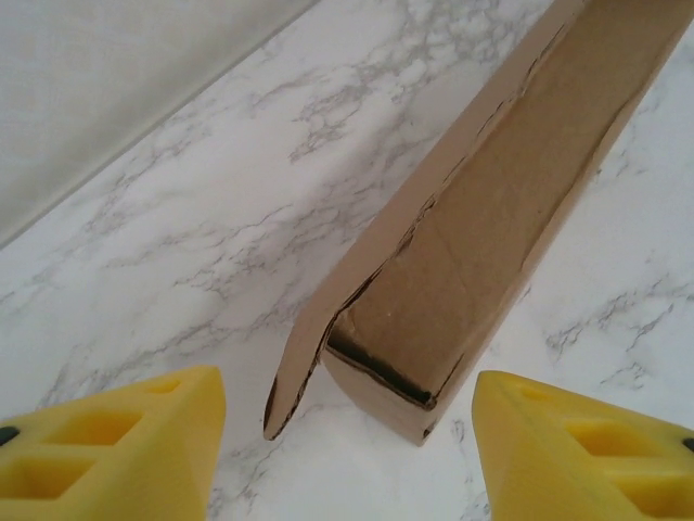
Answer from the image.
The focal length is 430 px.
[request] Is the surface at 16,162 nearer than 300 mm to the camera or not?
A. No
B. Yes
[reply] A. No
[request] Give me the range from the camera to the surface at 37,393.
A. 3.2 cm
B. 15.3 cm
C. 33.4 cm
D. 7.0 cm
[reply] C. 33.4 cm
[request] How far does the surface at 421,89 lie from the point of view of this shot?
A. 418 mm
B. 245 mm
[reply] A. 418 mm
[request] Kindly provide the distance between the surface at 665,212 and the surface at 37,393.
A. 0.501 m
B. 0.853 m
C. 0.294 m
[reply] A. 0.501 m
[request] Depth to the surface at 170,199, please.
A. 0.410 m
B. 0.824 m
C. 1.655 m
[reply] A. 0.410 m
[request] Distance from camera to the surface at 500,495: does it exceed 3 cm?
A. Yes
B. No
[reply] A. Yes
